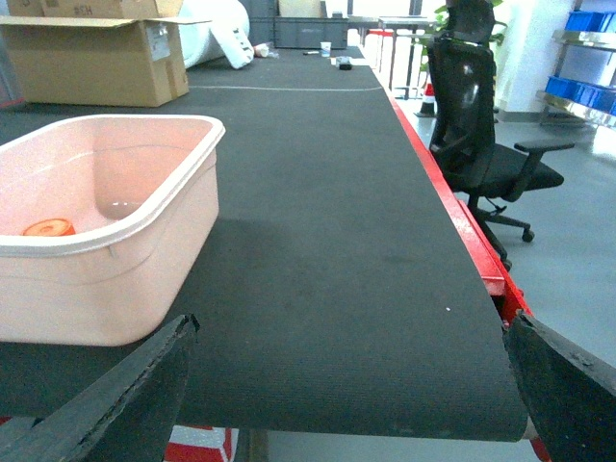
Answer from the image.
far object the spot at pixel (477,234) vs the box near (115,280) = the spot at pixel (477,234)
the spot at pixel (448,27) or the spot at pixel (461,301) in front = the spot at pixel (461,301)
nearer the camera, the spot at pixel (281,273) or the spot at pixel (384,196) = the spot at pixel (281,273)
